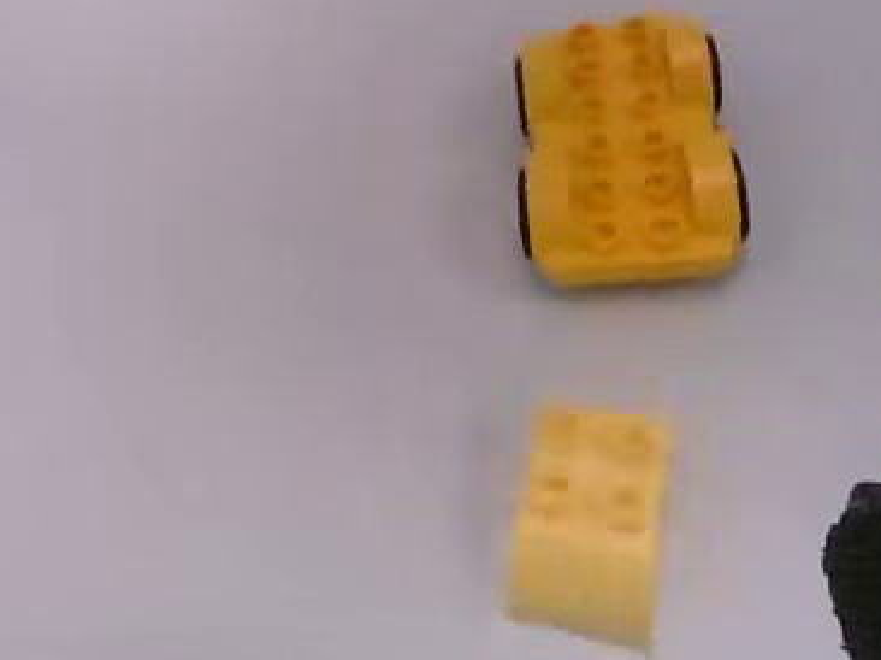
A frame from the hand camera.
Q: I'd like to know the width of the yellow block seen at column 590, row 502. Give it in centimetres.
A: I'd put it at 3.1 cm.
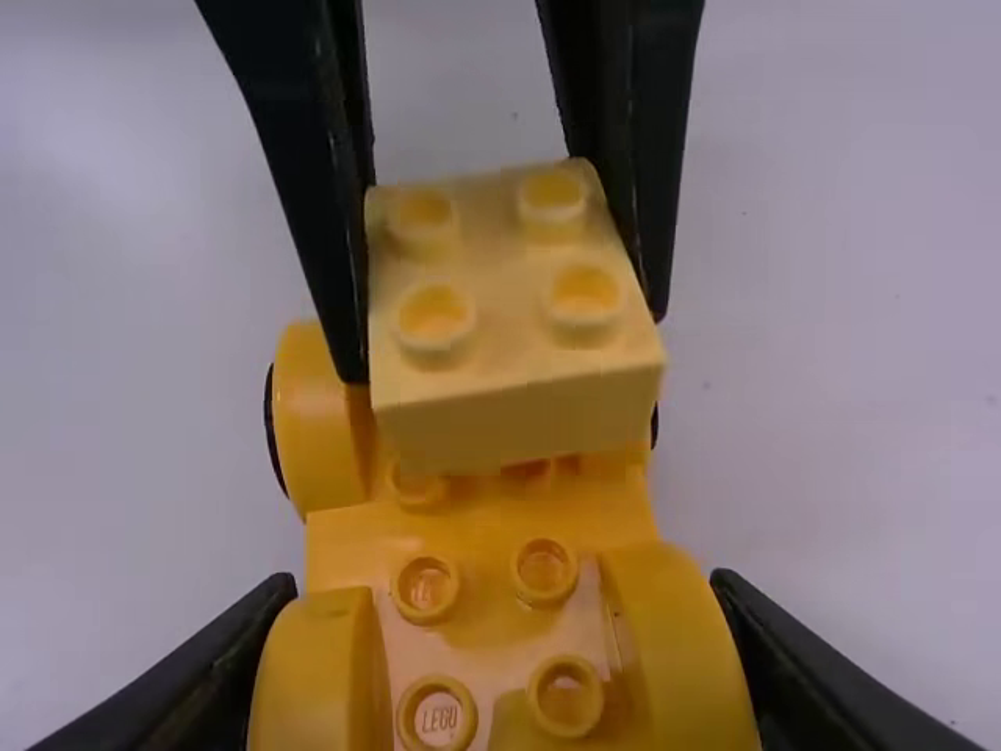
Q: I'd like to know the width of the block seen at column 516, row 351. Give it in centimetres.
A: I'd put it at 3.3 cm.
